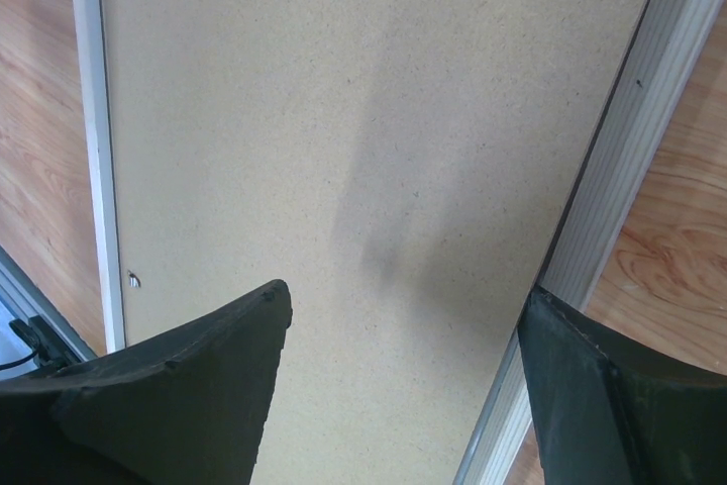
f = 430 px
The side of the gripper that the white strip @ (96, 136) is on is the left.
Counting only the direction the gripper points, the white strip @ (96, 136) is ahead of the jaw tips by 159 millimetres.
